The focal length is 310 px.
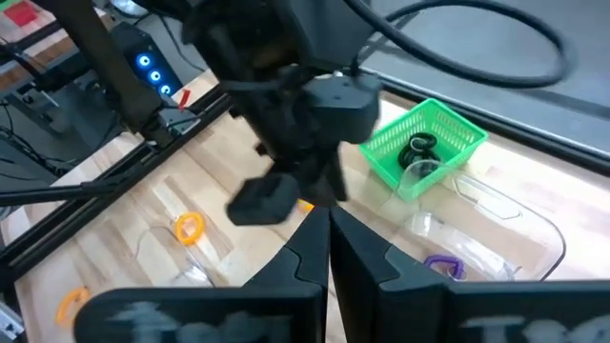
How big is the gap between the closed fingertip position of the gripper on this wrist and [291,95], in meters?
0.141

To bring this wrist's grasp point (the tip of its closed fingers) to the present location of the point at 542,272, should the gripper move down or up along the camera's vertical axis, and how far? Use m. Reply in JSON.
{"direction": "down", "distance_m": 0.103}

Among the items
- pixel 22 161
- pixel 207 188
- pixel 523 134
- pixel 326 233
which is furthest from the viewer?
pixel 22 161

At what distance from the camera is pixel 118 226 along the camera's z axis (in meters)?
0.574

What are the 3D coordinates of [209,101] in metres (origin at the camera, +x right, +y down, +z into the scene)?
(-0.218, -0.161, 0.708)

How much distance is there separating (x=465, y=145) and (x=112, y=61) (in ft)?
1.817

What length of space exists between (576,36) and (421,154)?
2075 mm

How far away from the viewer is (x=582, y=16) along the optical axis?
188.7 centimetres

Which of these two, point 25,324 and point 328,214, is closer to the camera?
point 328,214

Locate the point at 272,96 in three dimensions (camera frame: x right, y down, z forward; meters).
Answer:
(-0.024, -0.055, 0.226)

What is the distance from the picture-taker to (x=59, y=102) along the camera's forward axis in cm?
231.7

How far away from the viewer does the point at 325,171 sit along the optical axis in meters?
0.278

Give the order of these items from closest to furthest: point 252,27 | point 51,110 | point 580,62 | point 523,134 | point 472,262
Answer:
point 252,27 < point 472,262 < point 523,134 < point 580,62 < point 51,110

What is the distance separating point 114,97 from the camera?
50.9 cm

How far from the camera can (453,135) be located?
490mm

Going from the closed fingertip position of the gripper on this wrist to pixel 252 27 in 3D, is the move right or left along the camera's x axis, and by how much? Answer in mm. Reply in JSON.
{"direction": "left", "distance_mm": 40}

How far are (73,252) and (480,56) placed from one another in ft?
7.181

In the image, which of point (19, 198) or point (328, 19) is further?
point (19, 198)

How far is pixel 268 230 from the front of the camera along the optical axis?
49.5cm

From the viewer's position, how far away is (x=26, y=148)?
4.588ft

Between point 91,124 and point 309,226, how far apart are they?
7.947 ft

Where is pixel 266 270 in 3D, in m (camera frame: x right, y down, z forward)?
(-0.008, 0.020, 0.063)

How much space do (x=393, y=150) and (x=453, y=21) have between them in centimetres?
214.2

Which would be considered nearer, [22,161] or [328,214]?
[328,214]

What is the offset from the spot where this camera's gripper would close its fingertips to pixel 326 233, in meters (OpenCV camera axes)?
(-0.005, -0.002, -0.028)

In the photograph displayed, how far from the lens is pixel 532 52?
5.953 feet

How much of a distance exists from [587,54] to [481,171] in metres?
1.910
